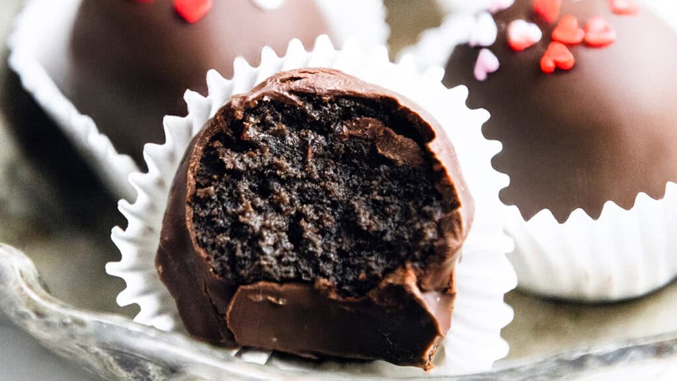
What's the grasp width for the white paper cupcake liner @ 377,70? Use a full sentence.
Measured across, the white paper cupcake liner @ 377,70 comes to 4.8 centimetres.
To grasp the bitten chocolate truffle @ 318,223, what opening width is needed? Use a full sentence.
A gripper closing on the bitten chocolate truffle @ 318,223 needs an opening of about 3.3 centimetres.
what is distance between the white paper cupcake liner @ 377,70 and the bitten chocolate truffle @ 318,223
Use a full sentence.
The distance separating the white paper cupcake liner @ 377,70 and the bitten chocolate truffle @ 318,223 is roughly 2.7 centimetres.
